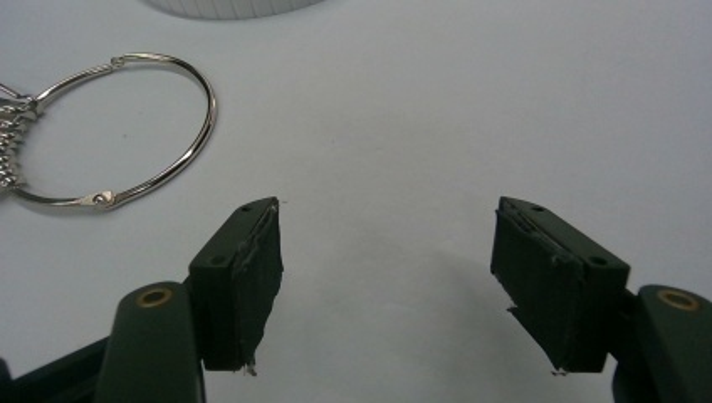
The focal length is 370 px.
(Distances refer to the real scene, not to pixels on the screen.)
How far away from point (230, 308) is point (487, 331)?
8.0 centimetres

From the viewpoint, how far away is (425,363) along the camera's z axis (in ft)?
0.351

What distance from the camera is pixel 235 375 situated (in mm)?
108

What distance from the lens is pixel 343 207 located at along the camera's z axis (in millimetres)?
135

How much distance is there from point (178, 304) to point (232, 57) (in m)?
0.152

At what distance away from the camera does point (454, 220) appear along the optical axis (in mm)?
130

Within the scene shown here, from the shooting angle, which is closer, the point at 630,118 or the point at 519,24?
the point at 630,118

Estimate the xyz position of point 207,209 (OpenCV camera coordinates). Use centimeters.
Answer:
(-5.6, 0.3, 13.7)

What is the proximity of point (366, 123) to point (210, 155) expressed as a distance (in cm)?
6.6

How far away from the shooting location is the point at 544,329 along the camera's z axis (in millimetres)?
73

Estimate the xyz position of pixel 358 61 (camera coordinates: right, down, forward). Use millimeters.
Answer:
(1, -67, 174)

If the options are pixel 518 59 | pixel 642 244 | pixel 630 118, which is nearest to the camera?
pixel 642 244

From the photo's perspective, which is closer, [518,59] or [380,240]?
[380,240]

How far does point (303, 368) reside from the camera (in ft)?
0.354

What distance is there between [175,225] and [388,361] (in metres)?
0.089

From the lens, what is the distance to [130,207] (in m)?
0.139

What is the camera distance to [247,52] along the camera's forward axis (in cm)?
18.2

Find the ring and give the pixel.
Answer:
(126, 126)
